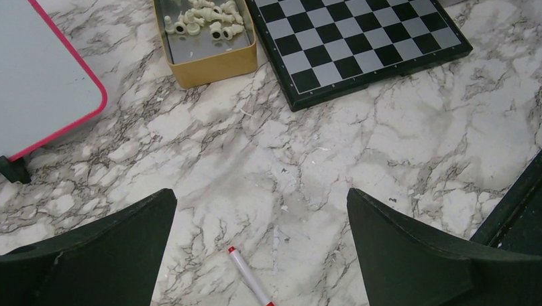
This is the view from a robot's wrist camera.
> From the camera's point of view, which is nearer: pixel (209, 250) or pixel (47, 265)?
pixel (47, 265)
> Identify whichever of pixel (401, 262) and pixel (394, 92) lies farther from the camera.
pixel (394, 92)
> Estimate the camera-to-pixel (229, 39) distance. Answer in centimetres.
42.7
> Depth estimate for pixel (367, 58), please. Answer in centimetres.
40.4
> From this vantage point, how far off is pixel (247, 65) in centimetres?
39.6
